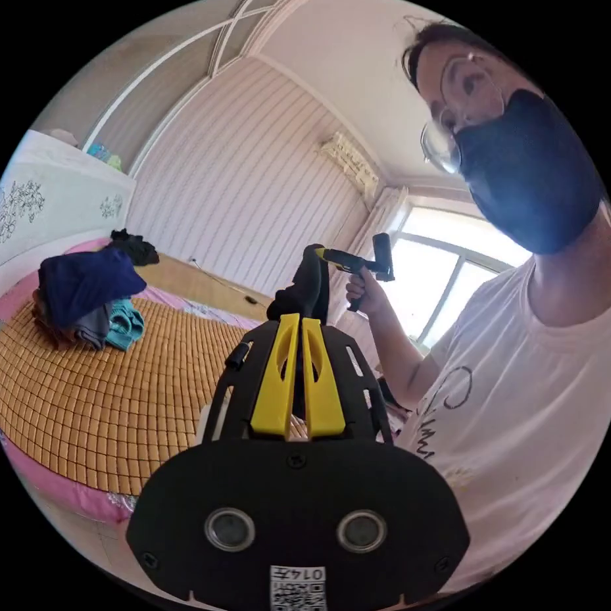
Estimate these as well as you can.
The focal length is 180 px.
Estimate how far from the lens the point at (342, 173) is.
114.9 inches.

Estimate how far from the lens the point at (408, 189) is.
122.8 inches.

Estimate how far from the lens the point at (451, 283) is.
97.6 inches.

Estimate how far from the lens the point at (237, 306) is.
75.7 inches.

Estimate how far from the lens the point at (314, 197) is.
114.8 inches.

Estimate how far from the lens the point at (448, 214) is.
107.3 inches.

